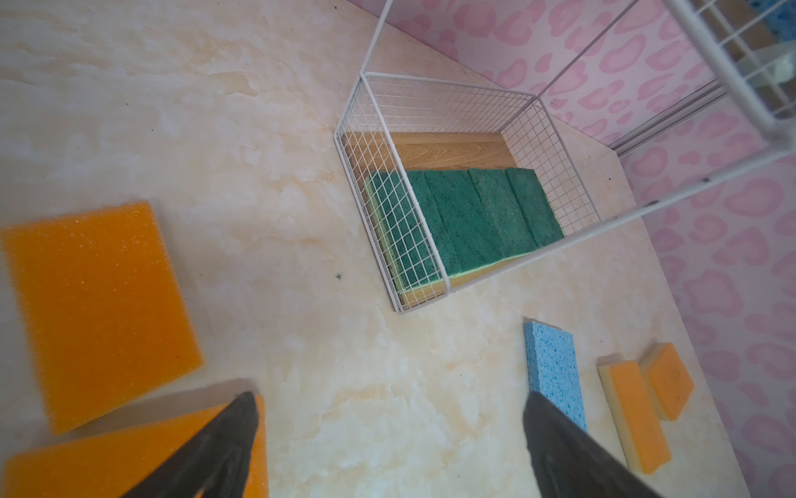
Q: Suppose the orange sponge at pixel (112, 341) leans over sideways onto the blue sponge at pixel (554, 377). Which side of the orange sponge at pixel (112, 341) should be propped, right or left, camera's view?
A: right
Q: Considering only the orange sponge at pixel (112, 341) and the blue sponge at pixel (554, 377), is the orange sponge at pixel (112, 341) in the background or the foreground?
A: the foreground
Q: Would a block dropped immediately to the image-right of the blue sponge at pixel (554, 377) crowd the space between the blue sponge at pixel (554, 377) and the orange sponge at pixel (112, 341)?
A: no
